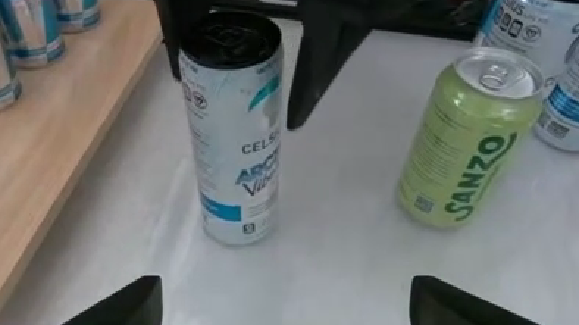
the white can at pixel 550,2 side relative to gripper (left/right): right
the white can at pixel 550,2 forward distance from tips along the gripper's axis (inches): 8.4
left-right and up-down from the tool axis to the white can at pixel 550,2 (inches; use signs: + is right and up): 6.9, 3.0
